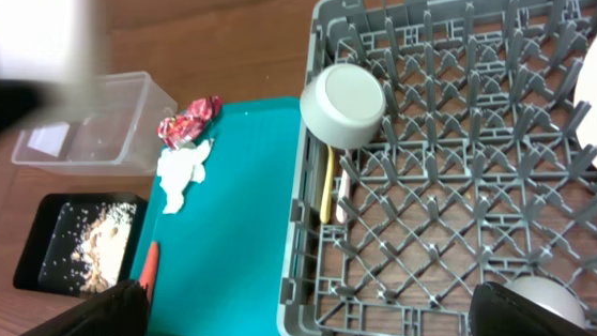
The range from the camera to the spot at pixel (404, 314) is 41.0 centimeters.
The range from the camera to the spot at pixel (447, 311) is 39.8 centimeters.
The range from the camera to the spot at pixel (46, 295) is 67.5 centimeters.
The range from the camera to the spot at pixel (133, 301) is 8.9 centimeters.
